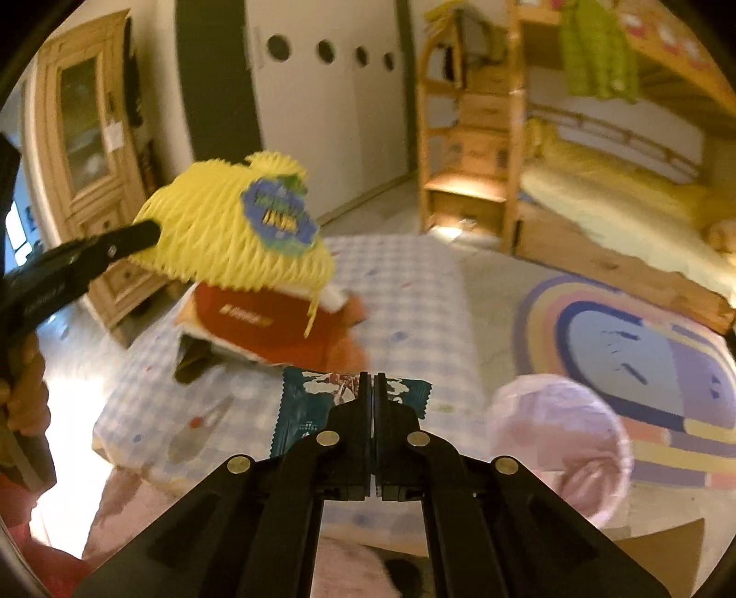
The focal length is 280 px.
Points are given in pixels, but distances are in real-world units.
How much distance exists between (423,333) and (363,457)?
0.804 ft

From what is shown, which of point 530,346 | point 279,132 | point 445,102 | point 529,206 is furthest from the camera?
point 445,102

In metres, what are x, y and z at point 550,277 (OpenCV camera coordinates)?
(0.798, -0.160, 1.079)

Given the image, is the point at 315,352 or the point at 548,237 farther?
the point at 548,237

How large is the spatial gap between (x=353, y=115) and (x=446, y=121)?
112.9 cm

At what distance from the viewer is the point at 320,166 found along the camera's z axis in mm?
1479

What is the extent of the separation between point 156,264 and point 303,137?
58.64 inches

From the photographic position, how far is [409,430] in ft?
0.283

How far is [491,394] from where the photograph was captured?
69.9 cm

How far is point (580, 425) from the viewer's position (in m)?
0.383

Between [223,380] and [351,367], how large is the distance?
14.8 cm

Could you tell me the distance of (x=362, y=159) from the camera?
5.835ft

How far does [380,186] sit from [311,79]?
106.0cm

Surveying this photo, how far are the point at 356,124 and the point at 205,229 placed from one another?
74.37 inches

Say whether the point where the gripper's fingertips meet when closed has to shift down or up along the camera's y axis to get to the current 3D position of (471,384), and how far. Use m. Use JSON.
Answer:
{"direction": "down", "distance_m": 0.035}

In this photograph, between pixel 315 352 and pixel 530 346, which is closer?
pixel 315 352

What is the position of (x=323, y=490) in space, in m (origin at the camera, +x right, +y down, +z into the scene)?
(-0.013, 0.047, 0.064)

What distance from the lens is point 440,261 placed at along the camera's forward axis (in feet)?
1.447

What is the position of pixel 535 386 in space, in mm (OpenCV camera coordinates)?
(267, 119, 398)

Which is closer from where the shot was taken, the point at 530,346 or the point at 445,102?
the point at 530,346

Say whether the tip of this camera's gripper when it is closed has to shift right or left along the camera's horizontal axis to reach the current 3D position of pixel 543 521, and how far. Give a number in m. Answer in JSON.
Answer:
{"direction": "right", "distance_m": 0.040}

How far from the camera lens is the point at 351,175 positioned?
1744mm

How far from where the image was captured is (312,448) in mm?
72

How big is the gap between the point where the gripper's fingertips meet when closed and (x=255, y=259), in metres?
0.103

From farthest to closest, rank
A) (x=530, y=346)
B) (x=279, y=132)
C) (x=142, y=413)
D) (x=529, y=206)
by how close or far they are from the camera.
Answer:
(x=279, y=132)
(x=529, y=206)
(x=530, y=346)
(x=142, y=413)

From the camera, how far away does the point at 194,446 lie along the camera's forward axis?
211 mm

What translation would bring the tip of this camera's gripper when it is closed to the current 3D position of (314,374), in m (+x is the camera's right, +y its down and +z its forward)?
(-0.032, -0.004, 0.018)
